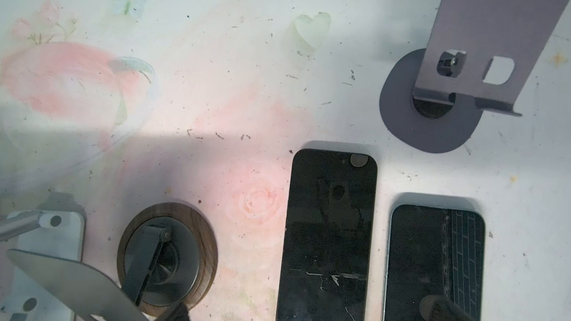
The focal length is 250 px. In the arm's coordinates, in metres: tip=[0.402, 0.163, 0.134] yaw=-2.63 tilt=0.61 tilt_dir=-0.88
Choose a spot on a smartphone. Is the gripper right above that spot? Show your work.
Smartphone: pixel (435, 243)
Where the gripper would land: (320, 253)
Error right in the image ≈ 0.092 m
Error up in the image ≈ 0.010 m
Image right, in the arm's axes = (cos(yaw), sin(yaw)) = (cos(-2.63), sin(-2.63)) = (-0.872, -0.490)
Image up, in the arm's axes = (-sin(yaw), cos(yaw)) = (0.490, -0.872)
Move = error right × image right + error up × image up = 0.092 × (-0.872, -0.490) + 0.010 × (0.490, -0.872) = (-0.075, -0.054) m
Goal = tip + move = (0.402, 0.163) + (-0.075, -0.054) = (0.327, 0.109) m
Length of the move = √((-0.075)² + (-0.054)²) = 0.092 m
Lined up (within 0.02 m)? 0.092 ≥ 0.02, so no
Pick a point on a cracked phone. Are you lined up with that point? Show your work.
Cracked phone: pixel (320, 309)
Where the gripper would land: (320, 253)
Error right in the image ≈ -0.001 m
Error up in the image ≈ -0.042 m
Image right, in the arm's axes = (cos(yaw), sin(yaw)) = (cos(-2.63), sin(-2.63)) = (-0.872, -0.490)
Image up, in the arm's axes = (-sin(yaw), cos(yaw)) = (0.490, -0.872)
Move = error right × image right + error up × image up = -0.001 × (-0.872, -0.490) + (-0.042) × (0.490, -0.872) = (-0.020, 0.037) m
Goal = tip + move = (0.402, 0.163) + (-0.020, 0.037) = (0.382, 0.200) m
Length of the move = √((-0.020)² + 0.037²) = 0.042 m
Lined up (within 0.02 m)? 0.042 ≥ 0.02, so no
